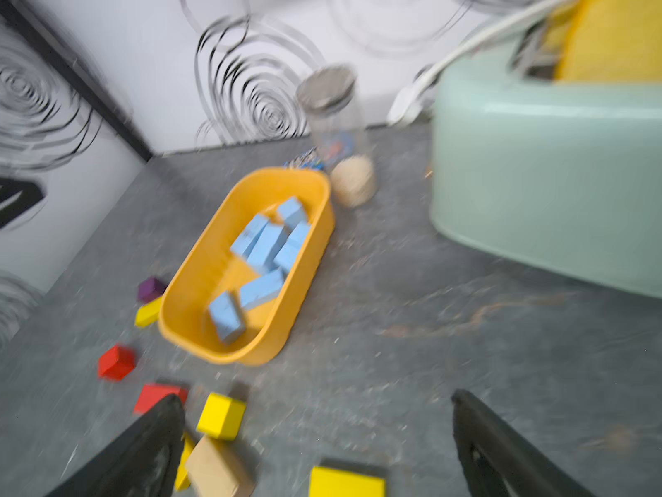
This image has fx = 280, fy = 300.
How far apart are the spot at (427, 173) and the spot at (318, 382) in real space, point to point in centimetres?
Around 28.9 centimeters
How far apart are the spot at (313, 437) and the spot at (443, 120) in real space, point to point in centimetres?
Around 28.5 centimeters
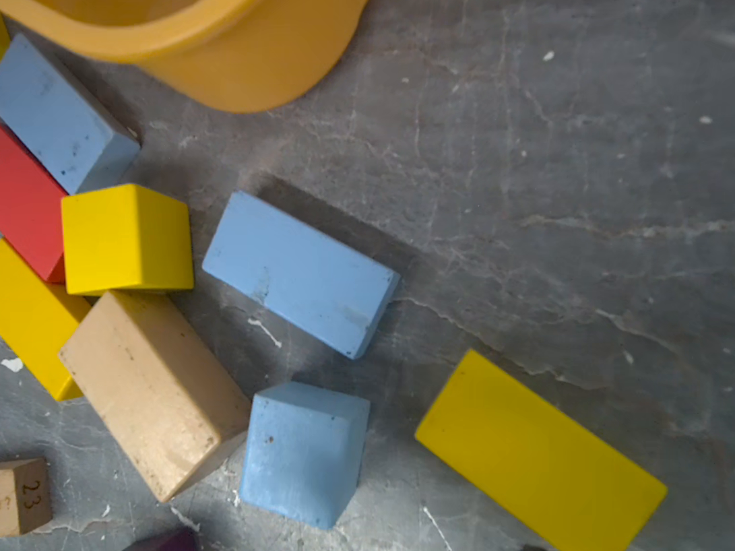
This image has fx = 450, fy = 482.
How far apart are the spot at (80, 377) and the spot at (72, 165) in real space, point to point in centimetres?
Around 7.4 centimeters
How far apart are the spot at (79, 182) and the spot at (75, 548) in real space, point to point in centimetres?
Around 13.5 centimeters
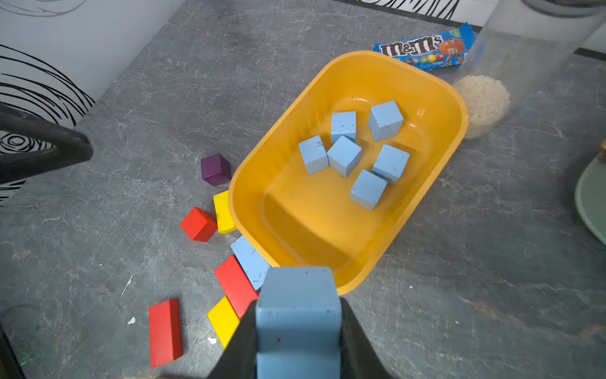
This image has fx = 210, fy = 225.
How far apart are the spot at (330, 160) and the spot at (80, 272) in real space, point to point in centimetres?
Around 39.1 centimeters
How far apart are the spot at (188, 312) and the spot at (101, 277) in real space, point to point in centimetres?
Around 15.1 centimeters
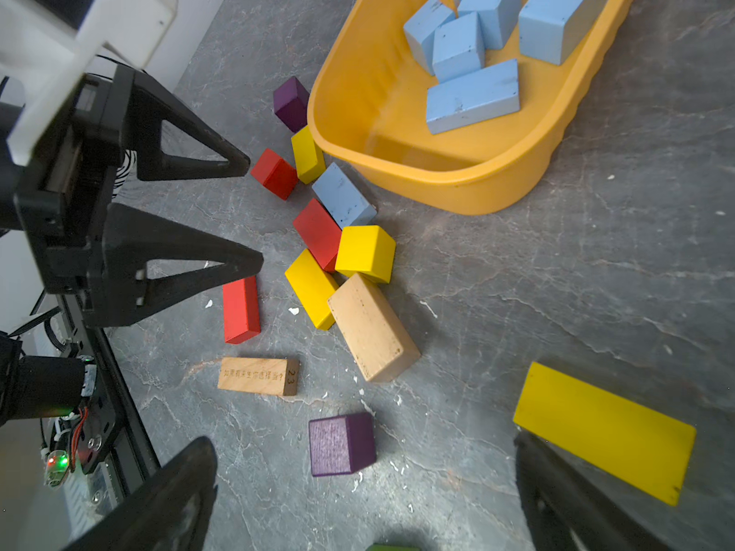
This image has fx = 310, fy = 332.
How far apart are the spot at (359, 378) and the spot at (320, 63) in real space, point to point in centimetres?
Around 31.0 centimeters
How far apart are the spot at (311, 328) and the spot at (116, 101) in real space, point to point in centimetres?
Around 17.6 centimeters
